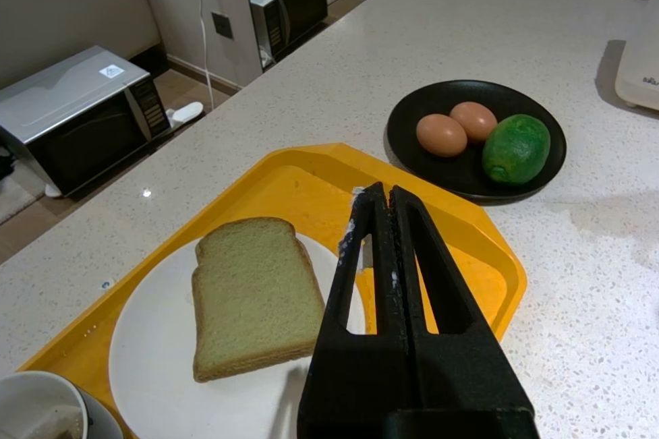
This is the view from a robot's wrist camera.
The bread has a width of 10.3 cm.
